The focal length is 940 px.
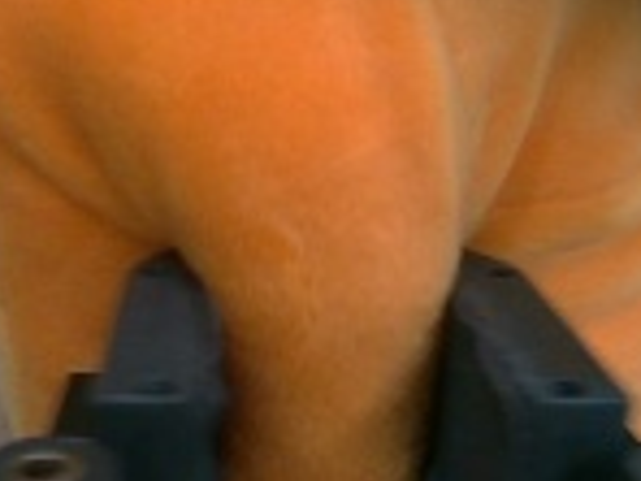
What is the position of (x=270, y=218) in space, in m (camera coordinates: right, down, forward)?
(-0.005, -0.002, 0.082)

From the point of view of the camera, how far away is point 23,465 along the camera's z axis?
0.217 feet

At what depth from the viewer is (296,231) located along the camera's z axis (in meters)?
0.082

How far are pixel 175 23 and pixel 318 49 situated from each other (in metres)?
0.012

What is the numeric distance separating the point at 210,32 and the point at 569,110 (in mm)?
40

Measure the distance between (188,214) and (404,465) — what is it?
0.032 metres

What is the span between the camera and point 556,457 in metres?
0.069

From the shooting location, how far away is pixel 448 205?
0.088 metres

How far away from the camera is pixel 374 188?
8.3cm

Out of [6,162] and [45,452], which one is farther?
[6,162]

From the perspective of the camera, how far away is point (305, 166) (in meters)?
0.081

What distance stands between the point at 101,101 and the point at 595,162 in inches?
2.03

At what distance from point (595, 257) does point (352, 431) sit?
37 millimetres

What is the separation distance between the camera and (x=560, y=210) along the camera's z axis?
10.2 centimetres

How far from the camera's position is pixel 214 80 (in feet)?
0.262

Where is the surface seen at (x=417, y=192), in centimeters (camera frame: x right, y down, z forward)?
(0.8, -0.4, 8.5)

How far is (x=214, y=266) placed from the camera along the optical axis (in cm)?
8.5

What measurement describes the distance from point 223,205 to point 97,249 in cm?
2.0

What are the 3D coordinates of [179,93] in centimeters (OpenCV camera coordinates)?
(-1.2, -1.3, 8.0)
